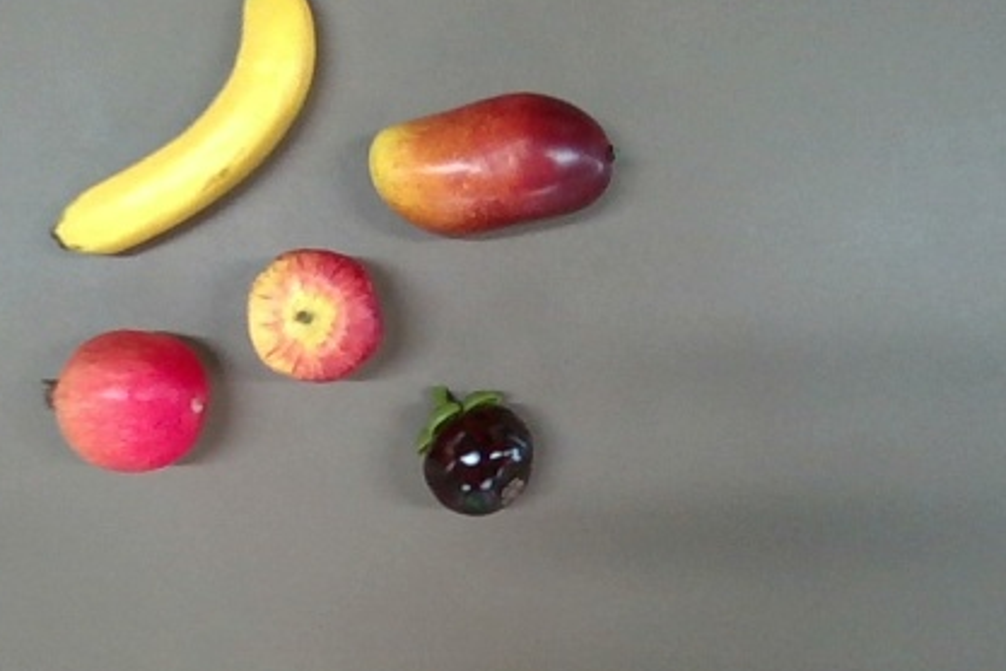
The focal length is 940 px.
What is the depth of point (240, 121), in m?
0.473
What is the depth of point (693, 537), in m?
0.536
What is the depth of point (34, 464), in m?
0.554
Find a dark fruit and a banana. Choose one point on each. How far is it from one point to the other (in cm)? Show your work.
Dark fruit: at (478, 457), depth ≈ 48.4 cm
Banana: at (244, 119), depth ≈ 47.3 cm
Gap in the image plane ≈ 20.9 cm
Depth gap = 48.4 − 47.3 = 1.1 cm
Straight-line distance = √(gap in the image plane² + depth gap²) = √(20.9² + 1.1²) = 20.9 cm
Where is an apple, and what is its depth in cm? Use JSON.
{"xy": [312, 314], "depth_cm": 46.3}
